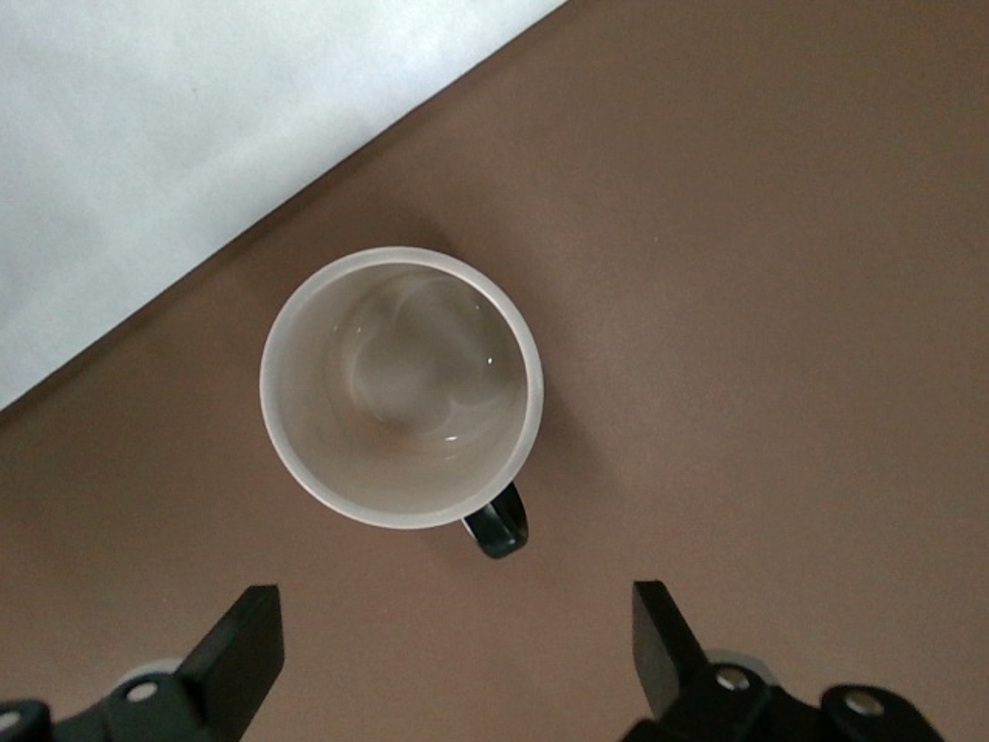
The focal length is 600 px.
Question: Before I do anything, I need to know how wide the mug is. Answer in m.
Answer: 0.097 m

